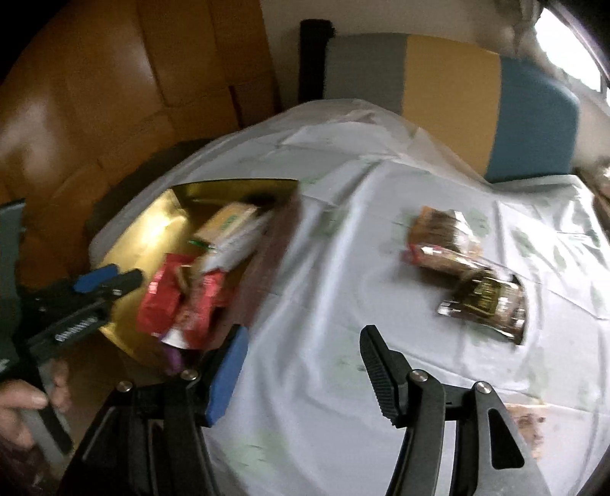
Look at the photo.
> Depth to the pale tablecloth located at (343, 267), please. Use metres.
0.259 metres
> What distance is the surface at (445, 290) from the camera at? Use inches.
8.9 inches
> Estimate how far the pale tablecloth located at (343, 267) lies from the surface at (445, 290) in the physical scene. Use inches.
4.8 inches
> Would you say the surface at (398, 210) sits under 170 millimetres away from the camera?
no
